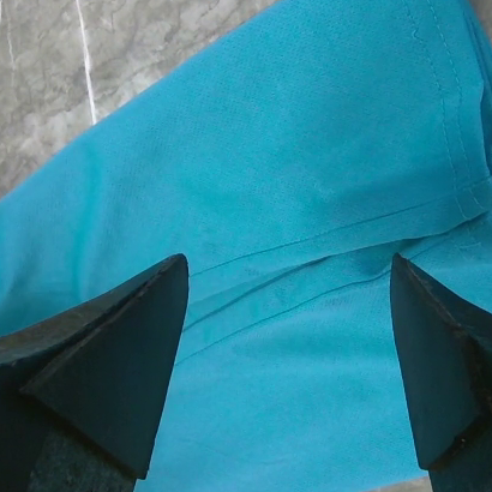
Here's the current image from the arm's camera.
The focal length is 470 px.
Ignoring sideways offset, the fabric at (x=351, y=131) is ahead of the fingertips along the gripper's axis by 0.067 m.
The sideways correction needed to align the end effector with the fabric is 0.024 m right.
